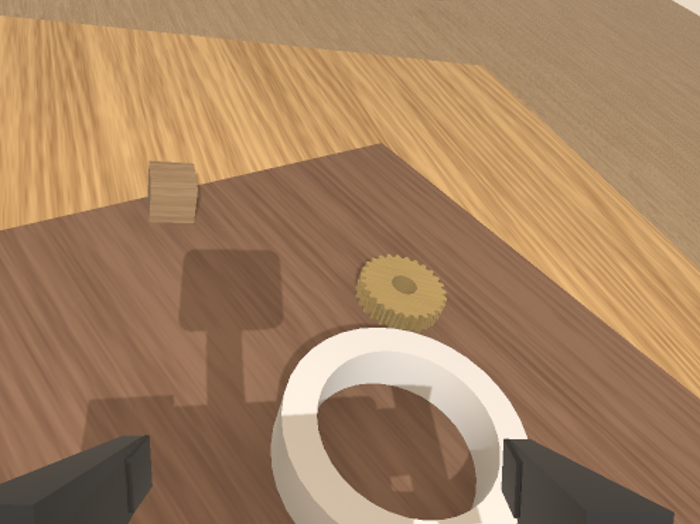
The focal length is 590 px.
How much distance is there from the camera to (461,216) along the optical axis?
1.318ft

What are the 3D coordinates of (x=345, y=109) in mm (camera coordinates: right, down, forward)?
(-3, -123, 476)

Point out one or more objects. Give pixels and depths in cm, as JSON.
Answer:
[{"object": "gear", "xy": [395, 304], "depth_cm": 30.1}, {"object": "block", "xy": [171, 192], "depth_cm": 30.7}]

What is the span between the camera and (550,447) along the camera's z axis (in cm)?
27.3

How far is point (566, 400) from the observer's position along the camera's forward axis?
0.980ft

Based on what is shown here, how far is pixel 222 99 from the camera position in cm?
43.6

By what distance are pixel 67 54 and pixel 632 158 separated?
2.174m

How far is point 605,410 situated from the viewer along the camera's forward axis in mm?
301

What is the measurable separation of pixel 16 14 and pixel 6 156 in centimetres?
177.7

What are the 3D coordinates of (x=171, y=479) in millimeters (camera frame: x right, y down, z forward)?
(-66, 81, 215)

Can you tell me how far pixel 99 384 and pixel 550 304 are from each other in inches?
9.98

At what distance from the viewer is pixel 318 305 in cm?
30.2

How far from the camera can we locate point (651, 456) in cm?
28.5

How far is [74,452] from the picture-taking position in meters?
0.213

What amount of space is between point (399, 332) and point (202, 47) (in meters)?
0.339
